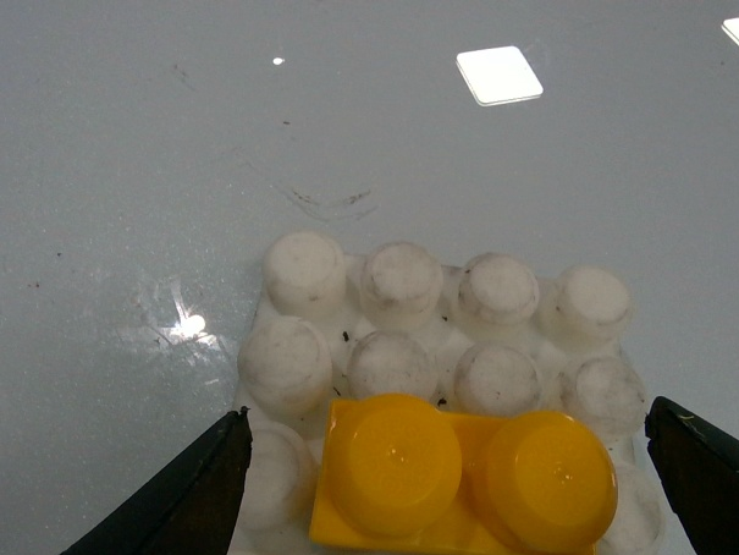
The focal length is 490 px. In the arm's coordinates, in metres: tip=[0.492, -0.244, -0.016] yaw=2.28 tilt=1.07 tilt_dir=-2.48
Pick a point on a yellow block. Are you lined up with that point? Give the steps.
Yellow block: pixel (459, 478)
Spot straight below the gripper: (433, 403)
Gap right in the image ≈ 0.004 m
Gap up in the image ≈ -0.015 m
Image right, in the arm's axes = (cos(yaw), sin(yaw)) = (cos(2.28), sin(2.28)) = (-0.651, 0.759)
Image up, in the arm's axes = (-sin(yaw), cos(yaw)) = (-0.759, -0.651)
Move = gap right × image right + gap up × image up = 0.004 × (-0.651, 0.759) + (-0.015) × (-0.759, -0.651) = (0.009, 0.013) m
Goal = tip + move = (0.492, -0.244) + (0.009, 0.013) = (0.501, -0.231) m
Distance to move = √(0.009² + 0.013²) = 0.016 m
Lined up (within 0.02 m)? 0.016 < 0.02, so yes
